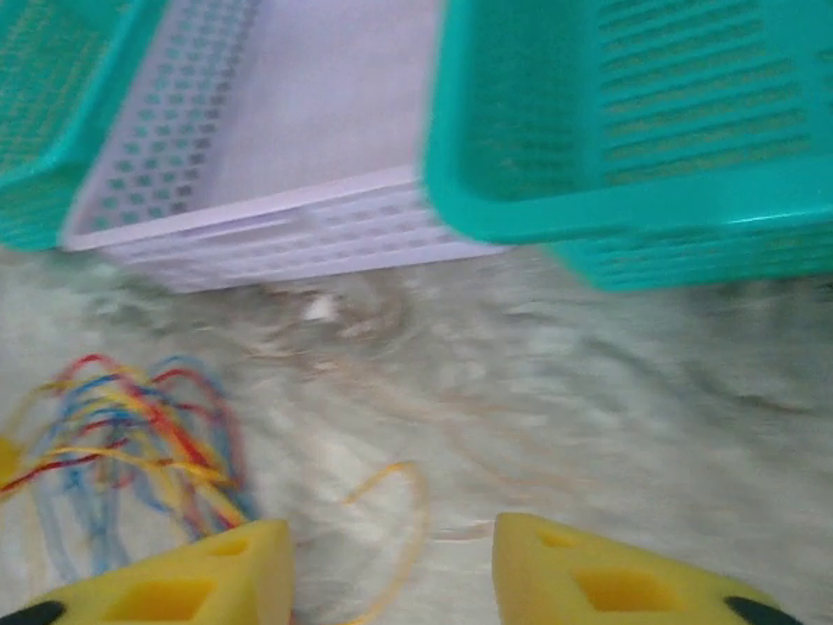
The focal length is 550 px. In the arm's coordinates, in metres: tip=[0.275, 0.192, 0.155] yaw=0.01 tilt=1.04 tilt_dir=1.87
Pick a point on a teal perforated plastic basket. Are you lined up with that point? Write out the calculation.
Teal perforated plastic basket: pixel (652, 136)
Spot straight below the gripper: (560, 601)
Gap right in the picture ≈ 0.080 m
Gap up in the picture ≈ 0.197 m
Picture right, in the arm's axes = (cos(yaw), sin(yaw)) = (cos(0.01), sin(0.01)) = (1.000, 0.010)
Picture up, in the arm's axes = (-sin(yaw), cos(yaw)) = (-0.010, 1.000)
Move = gap right × picture right + gap up × picture up = 0.080 × (1.000, 0.010) + 0.197 × (-0.010, 1.000) = (0.078, 0.198) m
Target = tip + move = (0.275, 0.192) + (0.078, 0.198) = (0.353, 0.390) m
Length of the move = √(0.078² + 0.198²) = 0.213 m
Lined up (within 0.02 m)? 0.213 ≥ 0.02, so no
